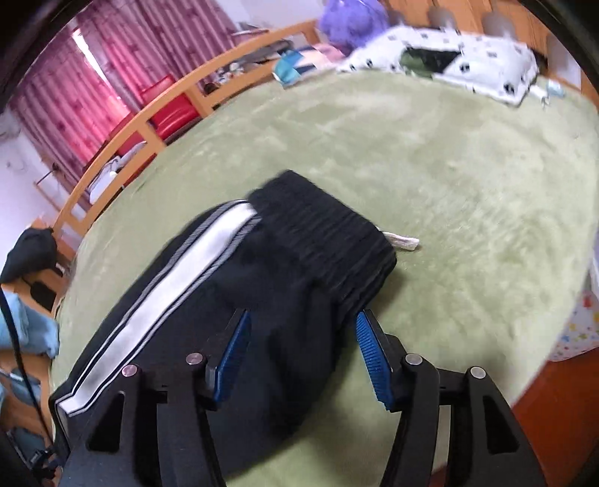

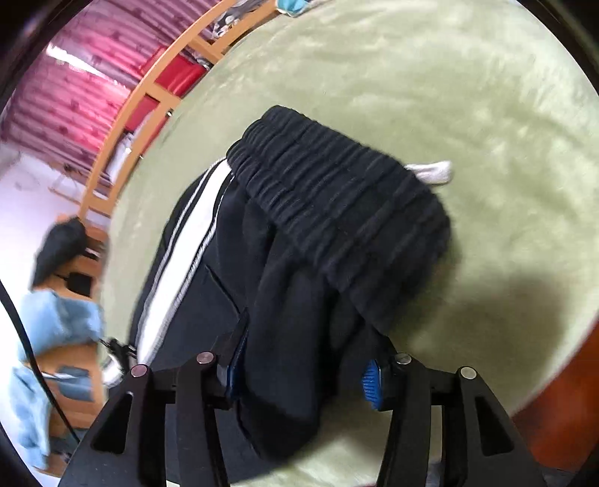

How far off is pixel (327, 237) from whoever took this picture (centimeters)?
9
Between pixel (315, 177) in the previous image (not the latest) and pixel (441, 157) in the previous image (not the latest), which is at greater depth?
pixel (315, 177) in the previous image (not the latest)
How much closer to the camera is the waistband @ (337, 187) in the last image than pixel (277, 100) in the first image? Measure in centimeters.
53
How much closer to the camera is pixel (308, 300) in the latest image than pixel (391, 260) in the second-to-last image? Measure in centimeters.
6
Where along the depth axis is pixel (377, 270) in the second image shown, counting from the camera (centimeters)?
8
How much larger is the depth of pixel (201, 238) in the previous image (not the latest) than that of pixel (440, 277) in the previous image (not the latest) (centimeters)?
5
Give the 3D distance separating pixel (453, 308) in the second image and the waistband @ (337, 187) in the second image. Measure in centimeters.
8
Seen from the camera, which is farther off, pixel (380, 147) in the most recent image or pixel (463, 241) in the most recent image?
pixel (380, 147) in the most recent image
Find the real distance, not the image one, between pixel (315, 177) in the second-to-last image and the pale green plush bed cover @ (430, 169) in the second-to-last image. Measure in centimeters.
15
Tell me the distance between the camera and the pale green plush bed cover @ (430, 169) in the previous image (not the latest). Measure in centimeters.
22
